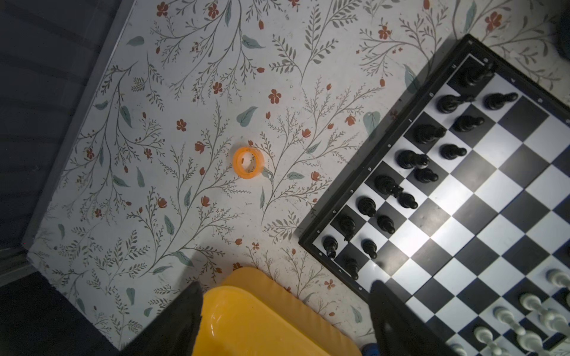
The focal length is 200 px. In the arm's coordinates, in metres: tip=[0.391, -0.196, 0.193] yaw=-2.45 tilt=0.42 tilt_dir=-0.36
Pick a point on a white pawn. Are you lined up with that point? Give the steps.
White pawn: pixel (484, 335)
Where the gripper would land: (312, 205)
Error right in the picture ≈ 0.197 m
Error up in the picture ≈ -0.129 m
Picture right, in the arm's axes = (cos(yaw), sin(yaw)) = (cos(-2.45), sin(-2.45)) = (-0.770, -0.638)
Picture up, in the arm's axes = (-sin(yaw), cos(yaw)) = (0.638, -0.770)
Move = error right * picture right + error up * picture up = 0.197 * (-0.770, -0.638) + (-0.129) * (0.638, -0.770) = (-0.234, -0.026) m
Goal = tip + move = (0.391, -0.196) + (-0.234, -0.026) = (0.157, -0.222) m
Distance to move = sqrt((-0.234)^2 + (-0.026)^2) = 0.235 m
Lined up (within 0.02 m)? 0.235 >= 0.02, so no
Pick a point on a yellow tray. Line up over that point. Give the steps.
Yellow tray: pixel (256, 320)
Where the gripper would land: (312, 205)
Error right in the picture ≈ -0.082 m
Error up in the picture ≈ -0.167 m
Picture right, in the arm's axes = (cos(yaw), sin(yaw)) = (cos(-2.45), sin(-2.45)) = (-0.770, -0.638)
Picture up, in the arm's axes = (-sin(yaw), cos(yaw)) = (0.638, -0.770)
Move = error right * picture right + error up * picture up = -0.082 * (-0.770, -0.638) + (-0.167) * (0.638, -0.770) = (-0.043, 0.181) m
Goal = tip + move = (0.391, -0.196) + (-0.043, 0.181) = (0.348, -0.015) m
Distance to move = sqrt((-0.043)^2 + 0.181^2) = 0.186 m
Lined up already (within 0.02 m)? 0.186 >= 0.02, so no
